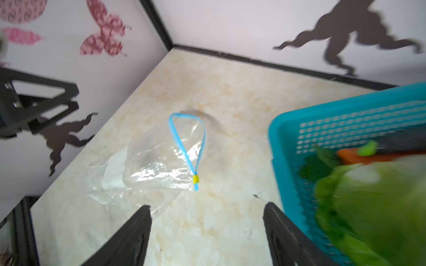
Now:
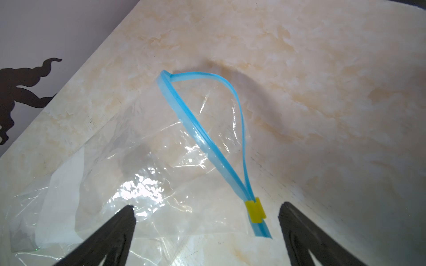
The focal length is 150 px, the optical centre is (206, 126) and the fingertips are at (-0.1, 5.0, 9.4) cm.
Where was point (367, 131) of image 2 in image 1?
[264, 125]
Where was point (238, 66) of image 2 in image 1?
[207, 104]
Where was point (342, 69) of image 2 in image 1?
[253, 100]
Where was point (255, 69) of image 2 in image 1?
[215, 104]
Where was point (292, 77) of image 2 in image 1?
[232, 106]
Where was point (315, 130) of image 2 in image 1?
[243, 128]
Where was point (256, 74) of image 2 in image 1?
[215, 107]
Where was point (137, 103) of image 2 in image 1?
[151, 131]
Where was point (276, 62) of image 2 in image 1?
[224, 100]
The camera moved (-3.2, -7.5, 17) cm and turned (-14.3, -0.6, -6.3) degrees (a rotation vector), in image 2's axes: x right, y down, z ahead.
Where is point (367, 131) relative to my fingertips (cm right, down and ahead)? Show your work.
Same point in image 1: (264, 125)
Lens distortion: small
Without the rotation = (264, 125) rotated by (14.3, 0.6, 6.3) degrees = (269, 94)
Shift in x = 269 - 367 = -98 px
Pixels from centre = 269 - 206 = 63 px
Depth = (focal length * move right - pixels from centre * move ahead) / shift = (150 * (-3.2) - 63 * 17) / (-98) = (-480 - 1071) / (-98) = -1551 / (-98) = 15.8 cm
Right of the camera = (x - centre x) * depth / focal length = (367 - 206) * 15.8 / 150 = 17.0 cm
Down from the camera = (y - centre y) * depth / focal length = (131 - 126) * 15.8 / 150 = 0.5 cm
Offset = (right, down, depth) - fingertips = (17.0, 0.5, 15.8) - (-0.1, 5.0, 9.4) = (17.1, -4.5, 6.4) cm
Would closing now pinch that exact spot? no
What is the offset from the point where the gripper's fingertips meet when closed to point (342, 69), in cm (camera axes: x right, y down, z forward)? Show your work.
Same point in image 1: (253, 100)
Lens distortion: small
Without the rotation = (253, 100) rotated by (14.3, 0.6, 6.3) degrees = (263, 65)
Shift in x = 263 - 342 = -79 px
Pixels from centre = 263 - 206 = 57 px
Depth = (focal length * move right - pixels from centre * move ahead) / shift = (150 * (-3.2) - 57 * 17) / (-79) = (-480 - 969) / (-79) = -1449 / (-79) = 18.3 cm
Right of the camera: about 16.7 cm
Down from the camera: about -6.5 cm
Offset = (right, down, depth) - fingertips = (16.7, -6.5, 18.3) - (-0.1, 5.0, 9.4) = (16.8, -11.5, 8.9) cm
Would closing now pinch that exact spot? no
